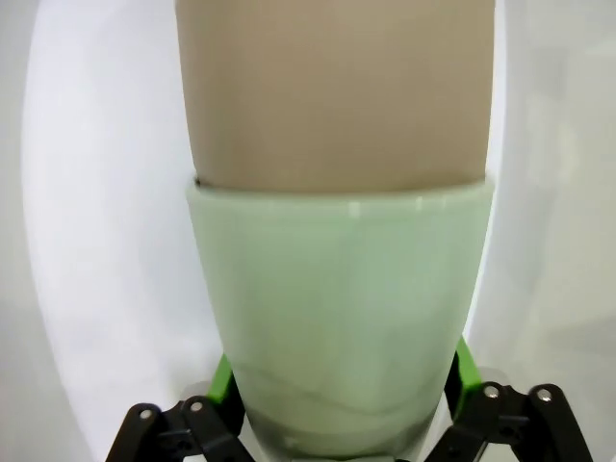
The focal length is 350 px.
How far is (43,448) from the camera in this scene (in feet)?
0.607

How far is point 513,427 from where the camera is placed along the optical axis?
0.259 ft

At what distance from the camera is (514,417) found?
7.8cm

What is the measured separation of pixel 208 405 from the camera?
0.296ft

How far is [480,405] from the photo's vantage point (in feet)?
0.270

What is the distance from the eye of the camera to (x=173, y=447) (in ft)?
0.283

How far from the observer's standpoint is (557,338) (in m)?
0.230

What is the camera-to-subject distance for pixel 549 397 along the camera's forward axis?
76 millimetres

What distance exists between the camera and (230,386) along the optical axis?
104mm
